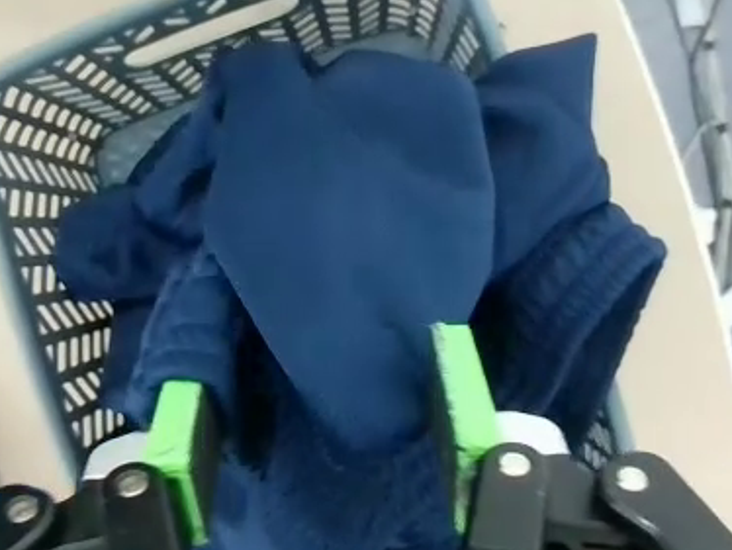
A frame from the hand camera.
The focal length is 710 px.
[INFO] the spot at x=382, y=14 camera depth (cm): 34.9
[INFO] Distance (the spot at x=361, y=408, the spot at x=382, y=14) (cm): 24.9
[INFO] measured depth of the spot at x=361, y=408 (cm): 16.0
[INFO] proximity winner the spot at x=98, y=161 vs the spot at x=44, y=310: spot at x=44, y=310
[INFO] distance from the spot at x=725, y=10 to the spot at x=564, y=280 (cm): 133.3
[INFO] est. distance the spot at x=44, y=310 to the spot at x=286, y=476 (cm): 16.3
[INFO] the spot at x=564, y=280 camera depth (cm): 19.5
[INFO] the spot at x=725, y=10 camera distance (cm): 122.9
